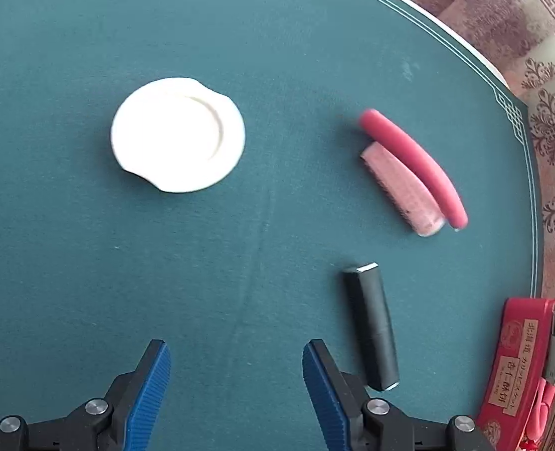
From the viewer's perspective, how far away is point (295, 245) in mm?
174

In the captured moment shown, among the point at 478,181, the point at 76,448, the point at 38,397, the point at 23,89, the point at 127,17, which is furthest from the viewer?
the point at 478,181

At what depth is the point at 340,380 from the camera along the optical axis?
0.277 feet

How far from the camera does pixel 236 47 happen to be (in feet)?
0.615

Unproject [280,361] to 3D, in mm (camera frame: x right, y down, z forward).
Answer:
(3, 75, 160)

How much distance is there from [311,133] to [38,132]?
0.169m

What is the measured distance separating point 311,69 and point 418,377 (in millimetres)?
229

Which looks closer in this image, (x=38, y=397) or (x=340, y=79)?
(x=38, y=397)

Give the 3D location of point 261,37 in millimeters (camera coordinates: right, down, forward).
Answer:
(-6, -139, 196)

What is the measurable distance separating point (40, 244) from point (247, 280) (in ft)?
0.381

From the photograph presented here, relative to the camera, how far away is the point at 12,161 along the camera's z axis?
12.8cm

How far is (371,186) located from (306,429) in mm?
161

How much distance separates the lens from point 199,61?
0.176 metres

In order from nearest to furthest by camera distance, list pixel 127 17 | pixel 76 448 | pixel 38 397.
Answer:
1. pixel 76 448
2. pixel 38 397
3. pixel 127 17

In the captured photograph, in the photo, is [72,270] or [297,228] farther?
[297,228]

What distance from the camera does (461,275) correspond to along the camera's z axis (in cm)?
21.6

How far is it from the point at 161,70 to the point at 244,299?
14.8 centimetres

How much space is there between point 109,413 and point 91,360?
8.6 cm

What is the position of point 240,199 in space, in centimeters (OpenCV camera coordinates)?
(-2.0, -1.5, 16.9)

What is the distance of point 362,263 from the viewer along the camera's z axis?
187mm

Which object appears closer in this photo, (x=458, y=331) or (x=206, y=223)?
(x=206, y=223)

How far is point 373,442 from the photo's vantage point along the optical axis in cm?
6.2

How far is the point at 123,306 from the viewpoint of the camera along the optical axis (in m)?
0.139
